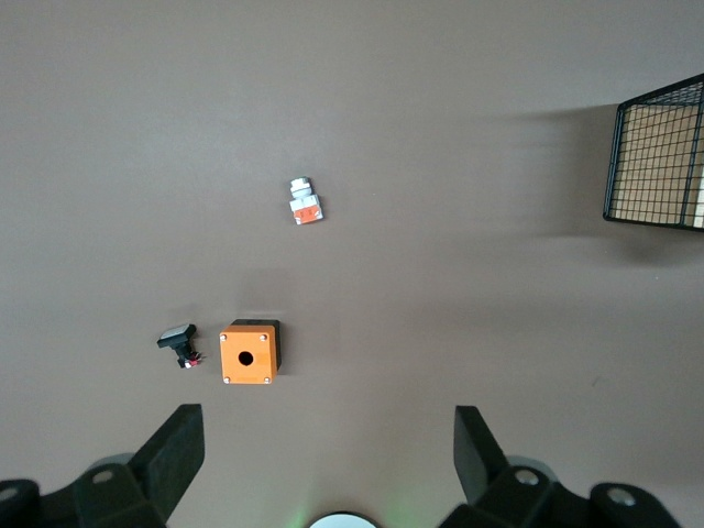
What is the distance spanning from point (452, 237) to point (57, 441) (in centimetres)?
72.9

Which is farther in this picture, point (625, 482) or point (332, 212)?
point (625, 482)

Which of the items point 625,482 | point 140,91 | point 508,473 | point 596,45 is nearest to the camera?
point 508,473

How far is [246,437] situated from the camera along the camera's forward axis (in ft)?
2.268

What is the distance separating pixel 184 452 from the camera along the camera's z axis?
5.31 inches

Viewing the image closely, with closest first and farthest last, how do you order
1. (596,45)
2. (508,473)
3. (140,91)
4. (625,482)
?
(508,473) → (596,45) → (140,91) → (625,482)

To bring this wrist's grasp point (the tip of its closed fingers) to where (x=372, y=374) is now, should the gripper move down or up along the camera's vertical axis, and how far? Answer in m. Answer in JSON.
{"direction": "down", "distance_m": 0.102}

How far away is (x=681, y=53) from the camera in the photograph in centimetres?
55.8

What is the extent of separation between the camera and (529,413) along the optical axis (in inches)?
25.94

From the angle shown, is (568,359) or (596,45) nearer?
(596,45)

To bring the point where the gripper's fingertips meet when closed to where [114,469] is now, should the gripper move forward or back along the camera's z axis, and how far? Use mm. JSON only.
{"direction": "back", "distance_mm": 55}

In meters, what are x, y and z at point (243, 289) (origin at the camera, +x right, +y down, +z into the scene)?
(-0.170, 0.032, 0.647)

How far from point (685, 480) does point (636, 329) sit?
0.265 m

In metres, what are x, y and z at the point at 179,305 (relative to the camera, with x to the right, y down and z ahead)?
(-0.271, 0.056, 0.657)

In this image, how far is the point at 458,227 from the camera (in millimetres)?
614

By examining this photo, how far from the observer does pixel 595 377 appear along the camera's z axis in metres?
0.643

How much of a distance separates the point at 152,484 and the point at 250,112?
56.8cm

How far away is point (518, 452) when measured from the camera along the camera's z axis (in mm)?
672

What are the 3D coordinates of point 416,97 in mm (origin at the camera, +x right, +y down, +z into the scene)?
(84, -236, 586)

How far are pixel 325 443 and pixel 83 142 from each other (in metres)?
0.588

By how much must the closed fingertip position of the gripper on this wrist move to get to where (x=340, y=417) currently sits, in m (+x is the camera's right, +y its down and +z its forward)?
(-0.013, 0.174, 0.512)

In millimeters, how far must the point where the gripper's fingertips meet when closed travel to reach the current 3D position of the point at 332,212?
478

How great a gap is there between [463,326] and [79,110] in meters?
0.645

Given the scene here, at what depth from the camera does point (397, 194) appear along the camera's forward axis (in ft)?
2.003

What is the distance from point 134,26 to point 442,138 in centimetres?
45.6

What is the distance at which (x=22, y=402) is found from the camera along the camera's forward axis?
700mm

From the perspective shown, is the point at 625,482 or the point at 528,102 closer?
the point at 528,102
